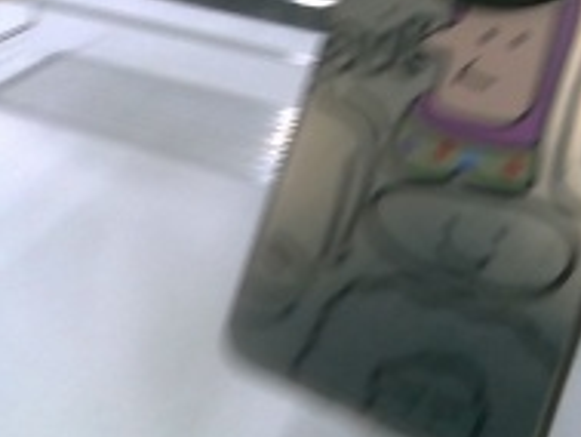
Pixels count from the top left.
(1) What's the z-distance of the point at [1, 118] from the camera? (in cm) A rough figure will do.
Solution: 37 cm
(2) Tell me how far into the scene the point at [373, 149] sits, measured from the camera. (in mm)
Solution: 168 mm
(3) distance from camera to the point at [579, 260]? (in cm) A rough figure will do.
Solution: 15 cm
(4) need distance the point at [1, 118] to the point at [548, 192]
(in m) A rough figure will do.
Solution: 0.32 m
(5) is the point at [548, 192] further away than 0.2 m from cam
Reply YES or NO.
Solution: NO
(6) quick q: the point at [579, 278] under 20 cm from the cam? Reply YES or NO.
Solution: YES
